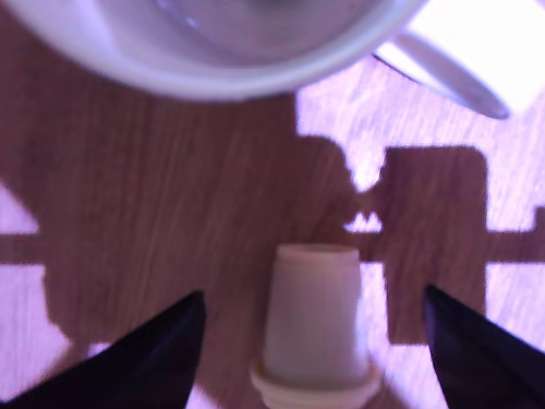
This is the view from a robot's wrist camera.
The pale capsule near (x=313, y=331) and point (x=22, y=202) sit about 0.103 m from each other.
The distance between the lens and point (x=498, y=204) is 0.148 m.
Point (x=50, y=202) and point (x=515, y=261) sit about 0.148 m from each other.
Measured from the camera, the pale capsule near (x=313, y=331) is 0.133 m away.
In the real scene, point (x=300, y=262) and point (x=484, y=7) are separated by 0.081 m, point to point.
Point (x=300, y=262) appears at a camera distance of 0.137 m.
